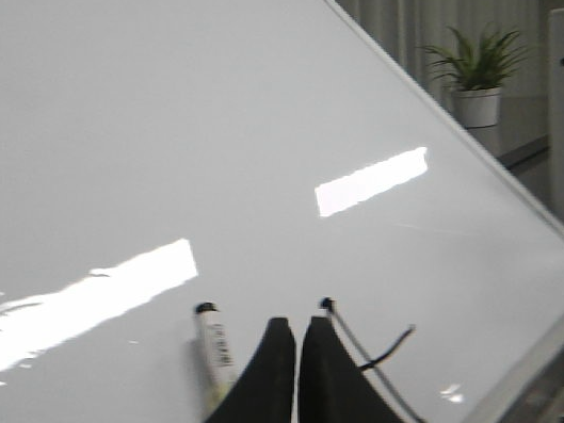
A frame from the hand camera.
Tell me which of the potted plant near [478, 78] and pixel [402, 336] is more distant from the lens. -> My answer is the potted plant near [478, 78].
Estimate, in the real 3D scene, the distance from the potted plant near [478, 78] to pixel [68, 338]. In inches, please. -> About 72.2 inches, straight-line.
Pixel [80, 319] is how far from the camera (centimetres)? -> Around 30.2 centimetres.
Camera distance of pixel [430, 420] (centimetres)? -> Somewhere near 35.6 centimetres.
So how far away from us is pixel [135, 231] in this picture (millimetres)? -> Its depth is about 352 millimetres.
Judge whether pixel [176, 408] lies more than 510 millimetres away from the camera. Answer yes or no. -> No.
